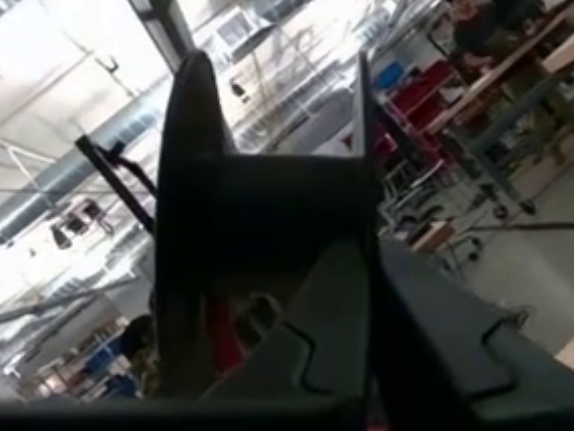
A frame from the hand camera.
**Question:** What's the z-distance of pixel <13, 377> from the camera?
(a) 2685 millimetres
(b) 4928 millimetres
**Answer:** b

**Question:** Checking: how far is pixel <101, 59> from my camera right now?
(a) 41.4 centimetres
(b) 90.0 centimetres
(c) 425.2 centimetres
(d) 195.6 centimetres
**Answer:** c

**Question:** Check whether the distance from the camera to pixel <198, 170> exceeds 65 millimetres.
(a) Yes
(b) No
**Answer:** a

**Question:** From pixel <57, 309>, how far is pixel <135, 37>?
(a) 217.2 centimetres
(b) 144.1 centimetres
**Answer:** a

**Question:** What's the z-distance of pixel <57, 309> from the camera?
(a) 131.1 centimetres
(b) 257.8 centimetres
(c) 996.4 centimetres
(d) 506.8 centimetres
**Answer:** d

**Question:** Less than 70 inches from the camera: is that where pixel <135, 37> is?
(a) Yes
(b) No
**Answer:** b

